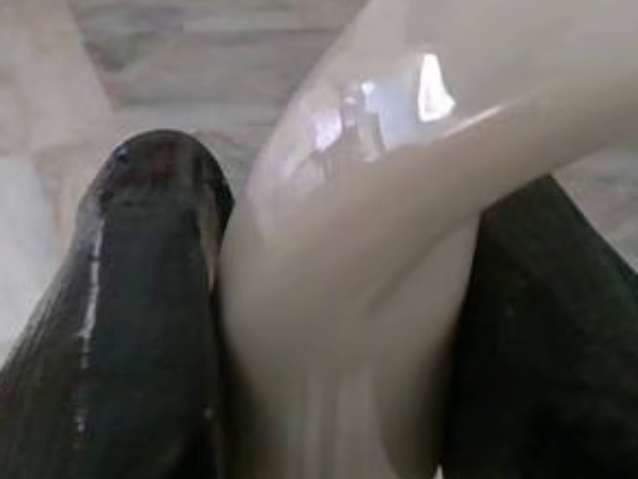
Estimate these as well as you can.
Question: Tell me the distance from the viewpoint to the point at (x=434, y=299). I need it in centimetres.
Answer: 6.7 cm

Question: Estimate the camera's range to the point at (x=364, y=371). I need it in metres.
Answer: 0.068 m

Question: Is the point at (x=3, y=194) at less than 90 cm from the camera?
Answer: No

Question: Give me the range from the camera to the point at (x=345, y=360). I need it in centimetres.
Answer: 6.7 cm

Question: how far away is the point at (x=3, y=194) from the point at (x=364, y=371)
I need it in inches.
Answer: 45.4 in

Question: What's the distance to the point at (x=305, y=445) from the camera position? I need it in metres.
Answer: 0.074 m

